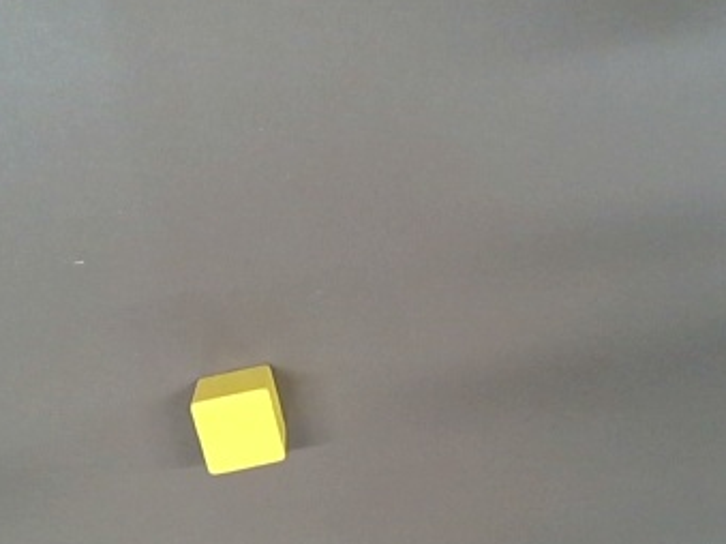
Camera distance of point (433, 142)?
20.6 inches

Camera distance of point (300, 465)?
22.1 inches

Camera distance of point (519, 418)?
22.3 inches

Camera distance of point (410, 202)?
20.9 inches

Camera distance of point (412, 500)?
22.6 inches

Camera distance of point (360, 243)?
21.0 inches

